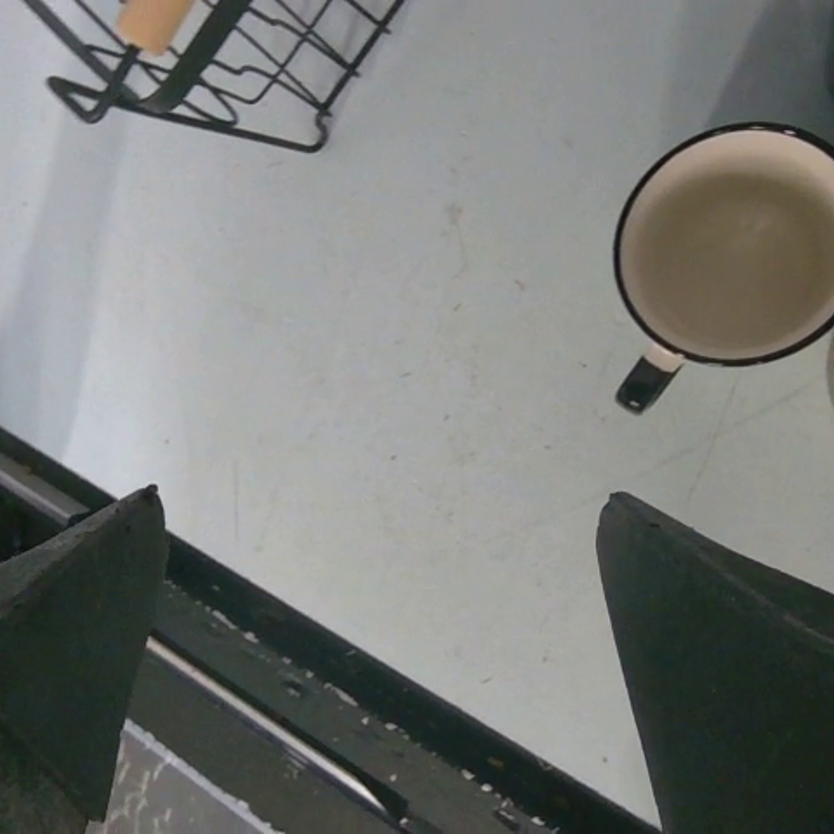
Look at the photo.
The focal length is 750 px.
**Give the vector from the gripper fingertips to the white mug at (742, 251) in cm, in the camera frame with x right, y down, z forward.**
(16.9, -9.6, 20.4)

